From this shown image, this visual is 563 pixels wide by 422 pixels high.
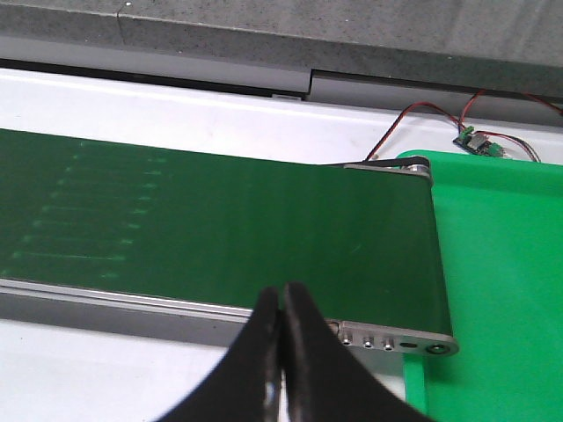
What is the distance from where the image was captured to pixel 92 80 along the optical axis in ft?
1.83

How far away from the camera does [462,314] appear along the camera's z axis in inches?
14.52

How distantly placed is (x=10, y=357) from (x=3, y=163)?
0.16m

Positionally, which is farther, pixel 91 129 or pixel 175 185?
pixel 91 129

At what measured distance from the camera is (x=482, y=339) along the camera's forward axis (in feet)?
1.16

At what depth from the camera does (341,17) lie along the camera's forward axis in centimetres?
50.1

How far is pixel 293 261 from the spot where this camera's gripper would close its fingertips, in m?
0.21

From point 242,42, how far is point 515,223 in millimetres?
347

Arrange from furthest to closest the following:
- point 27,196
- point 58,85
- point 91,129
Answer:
1. point 58,85
2. point 91,129
3. point 27,196

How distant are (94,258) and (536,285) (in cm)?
37.3

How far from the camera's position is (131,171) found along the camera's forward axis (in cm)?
37.1

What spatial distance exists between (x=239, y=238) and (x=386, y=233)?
11.6 cm

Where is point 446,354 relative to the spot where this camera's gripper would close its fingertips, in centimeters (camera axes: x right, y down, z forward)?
(11.1, 7.3, 18.1)

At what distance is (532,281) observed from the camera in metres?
0.39

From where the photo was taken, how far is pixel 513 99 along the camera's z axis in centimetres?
51.7

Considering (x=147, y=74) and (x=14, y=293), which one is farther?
(x=147, y=74)

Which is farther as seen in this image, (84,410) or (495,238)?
(495,238)

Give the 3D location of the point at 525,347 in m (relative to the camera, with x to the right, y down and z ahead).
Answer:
(0.195, 0.118, 0.351)

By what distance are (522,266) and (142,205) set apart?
0.34 m

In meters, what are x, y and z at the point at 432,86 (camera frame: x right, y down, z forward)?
(0.176, -0.138, 0.516)

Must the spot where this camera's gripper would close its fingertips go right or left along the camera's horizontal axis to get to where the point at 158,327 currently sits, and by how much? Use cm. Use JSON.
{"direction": "left", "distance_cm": 9.6}

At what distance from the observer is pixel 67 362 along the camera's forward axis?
12.94 inches

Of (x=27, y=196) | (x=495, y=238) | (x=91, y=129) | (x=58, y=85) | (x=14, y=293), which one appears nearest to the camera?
(x=14, y=293)

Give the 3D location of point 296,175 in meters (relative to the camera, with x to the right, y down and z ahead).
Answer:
(0.010, -0.024, 0.378)

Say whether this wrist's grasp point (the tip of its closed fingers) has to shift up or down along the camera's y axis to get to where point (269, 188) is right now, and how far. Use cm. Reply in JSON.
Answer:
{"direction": "up", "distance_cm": 4.3}

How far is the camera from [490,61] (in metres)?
0.46

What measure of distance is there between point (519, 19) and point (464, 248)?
301 millimetres
